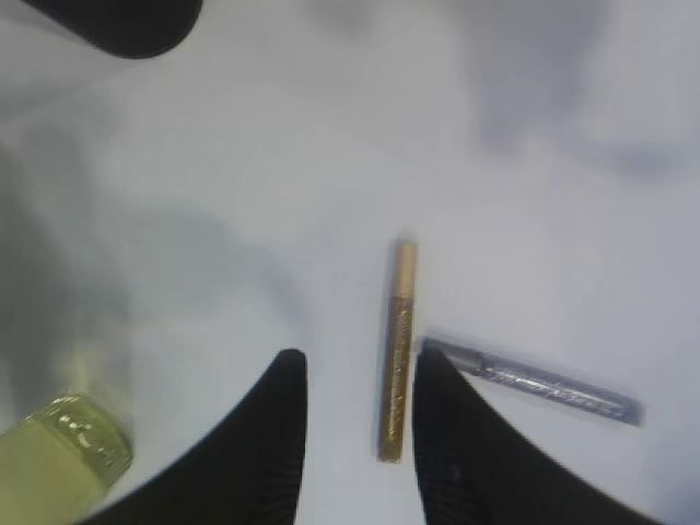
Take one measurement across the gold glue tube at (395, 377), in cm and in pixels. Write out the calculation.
Actual span ~ 12.8 cm
Edges: (389, 462), (406, 240)
Span in pixels = sqrt((406 - 389)**2 + (462 - 240)**2) = 223 px
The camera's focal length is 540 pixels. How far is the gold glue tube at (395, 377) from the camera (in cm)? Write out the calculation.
Depth = focal length * actual span / span in pixels = 540 * 12.8 / 223 = 31.0 cm
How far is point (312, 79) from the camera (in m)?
0.31
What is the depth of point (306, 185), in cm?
31.0
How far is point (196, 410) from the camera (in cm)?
31.9
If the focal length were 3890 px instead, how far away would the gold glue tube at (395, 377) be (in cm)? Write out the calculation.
Depth = focal length * actual span / span in pixels = 3890 * 12.8 / 223 = 223.3 cm
